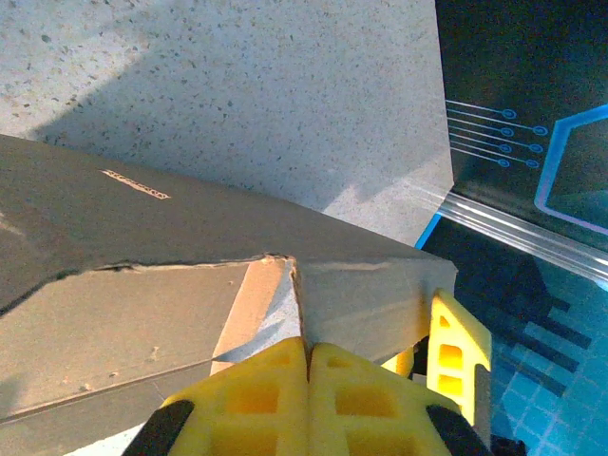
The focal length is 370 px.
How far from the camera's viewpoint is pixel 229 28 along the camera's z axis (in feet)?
0.756

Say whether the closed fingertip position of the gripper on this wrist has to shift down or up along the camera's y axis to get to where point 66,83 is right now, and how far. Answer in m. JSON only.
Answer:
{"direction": "up", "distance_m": 0.105}

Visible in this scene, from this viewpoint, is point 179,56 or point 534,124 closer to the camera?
point 179,56

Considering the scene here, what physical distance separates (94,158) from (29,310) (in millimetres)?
98

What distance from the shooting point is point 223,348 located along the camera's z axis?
0.370 metres

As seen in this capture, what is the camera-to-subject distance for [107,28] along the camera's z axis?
182 millimetres

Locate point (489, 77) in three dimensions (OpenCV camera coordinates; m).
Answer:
(0.221, -0.178, 0.435)

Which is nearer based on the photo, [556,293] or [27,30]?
[27,30]

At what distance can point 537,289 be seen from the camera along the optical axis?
2.087 feet

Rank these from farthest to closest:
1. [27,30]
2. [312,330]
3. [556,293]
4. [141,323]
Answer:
[556,293] → [141,323] → [27,30] → [312,330]

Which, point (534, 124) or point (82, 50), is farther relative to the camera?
point (534, 124)

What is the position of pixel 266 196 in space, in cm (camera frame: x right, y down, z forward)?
(-3.1, -2.6, 30.7)

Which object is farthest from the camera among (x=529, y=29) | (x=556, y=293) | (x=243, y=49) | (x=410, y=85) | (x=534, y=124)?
(x=556, y=293)

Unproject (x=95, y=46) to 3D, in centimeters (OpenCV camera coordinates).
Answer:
(-10.3, -9.0, 18.1)

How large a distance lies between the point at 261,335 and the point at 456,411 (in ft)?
1.232

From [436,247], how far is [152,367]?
58.9 centimetres

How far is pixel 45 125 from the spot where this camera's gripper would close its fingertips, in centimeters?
17.7

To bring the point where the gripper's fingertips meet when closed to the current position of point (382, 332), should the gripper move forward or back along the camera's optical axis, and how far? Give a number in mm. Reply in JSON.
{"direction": "forward", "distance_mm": 50}

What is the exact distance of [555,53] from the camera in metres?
0.364

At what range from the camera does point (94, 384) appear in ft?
0.867

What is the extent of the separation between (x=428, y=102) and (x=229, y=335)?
37.7 cm

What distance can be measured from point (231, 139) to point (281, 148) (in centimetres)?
5.5

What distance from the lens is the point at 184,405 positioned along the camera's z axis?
2.44 inches

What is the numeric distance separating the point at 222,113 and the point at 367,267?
174mm

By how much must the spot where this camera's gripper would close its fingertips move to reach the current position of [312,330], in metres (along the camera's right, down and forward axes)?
(0.001, -0.006, 0.010)

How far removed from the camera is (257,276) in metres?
0.361

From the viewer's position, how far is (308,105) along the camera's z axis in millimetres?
314
